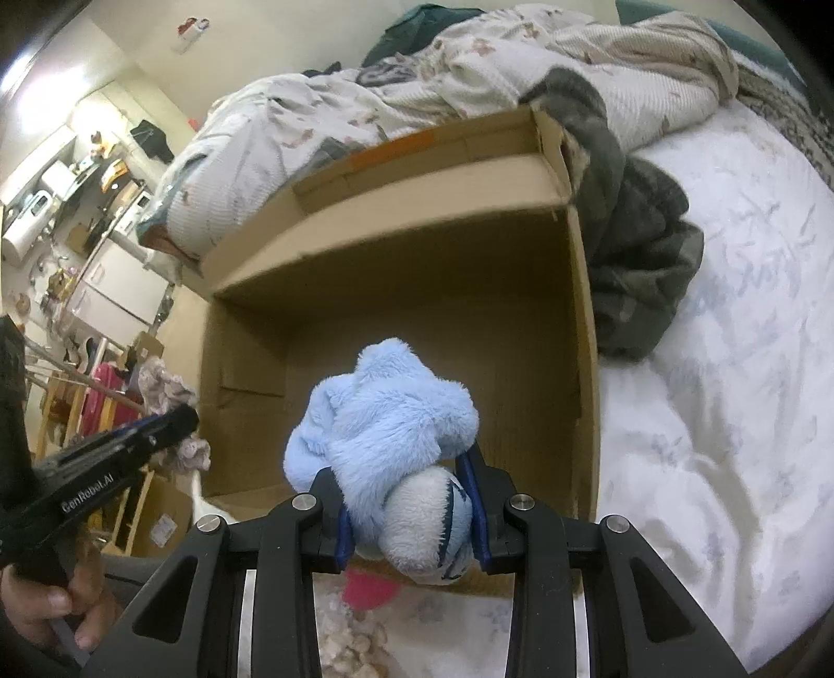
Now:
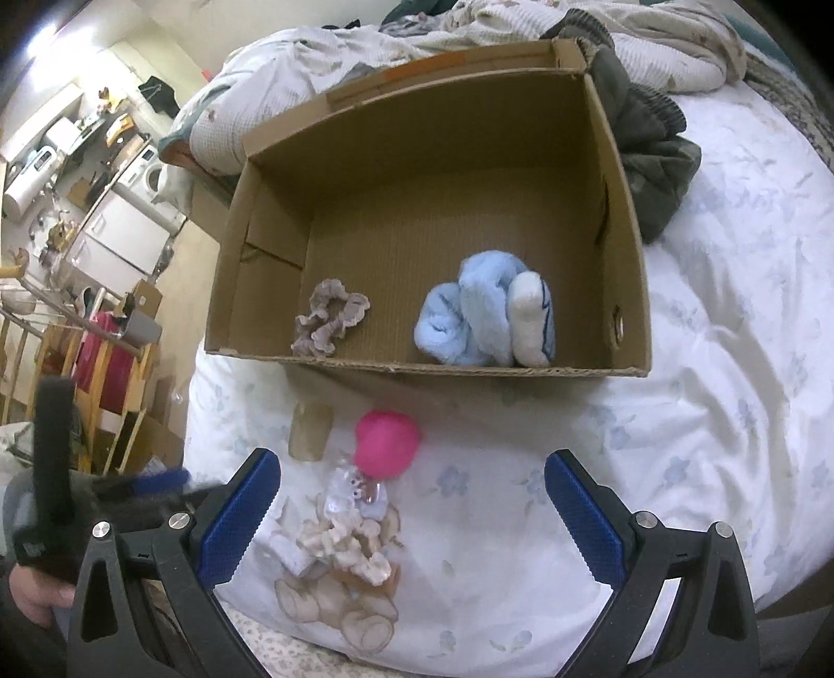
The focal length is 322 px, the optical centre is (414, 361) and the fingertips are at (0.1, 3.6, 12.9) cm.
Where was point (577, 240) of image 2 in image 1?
[554, 388]
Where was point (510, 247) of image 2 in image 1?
[482, 403]
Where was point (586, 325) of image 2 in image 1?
[556, 482]
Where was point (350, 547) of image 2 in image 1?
[345, 657]
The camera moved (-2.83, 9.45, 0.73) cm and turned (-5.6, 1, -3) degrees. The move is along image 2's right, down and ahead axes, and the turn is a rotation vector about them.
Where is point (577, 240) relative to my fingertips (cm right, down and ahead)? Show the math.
In image 1: (554, 388)
Lens distortion: too large to triangulate
Depth ≈ 21.0 cm
Right of the camera ≈ 12.4 cm
Down from the camera ≈ -9.3 cm
Offset = (right, down, depth) - fingertips = (12.4, -9.3, 21.0) - (0.1, 3.6, 12.9) = (12.3, -12.9, 8.1) cm
Would the fingertips close on that exact spot? no
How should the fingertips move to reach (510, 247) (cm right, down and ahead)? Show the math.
In image 1: (482, 403)
Lens distortion: small
Without the rotation = (482, 403) rotated by (5.6, -1, 3) degrees = (474, 375)
Disparity in y = 375 - 247 = 128 px
Pixels from centre = 375 - 361 = 14 px
Depth = (focal length · move down - pixels from centre · move ahead) / disparity = (322 · 9.45 - 14 · 0.73) / 128 = (3042.9 - 10.22) / 128 = 3032.68 / 128 = 23.7 cm
Right of the camera ≈ 7.6 cm
Down from the camera ≈ -9.1 cm
Offset = (right, down, depth) - fingertips = (7.6, -9.1, 23.7) - (0.1, 3.6, 12.9) = (7.5, -12.7, 10.8) cm
Would the fingertips close on that exact spot? no
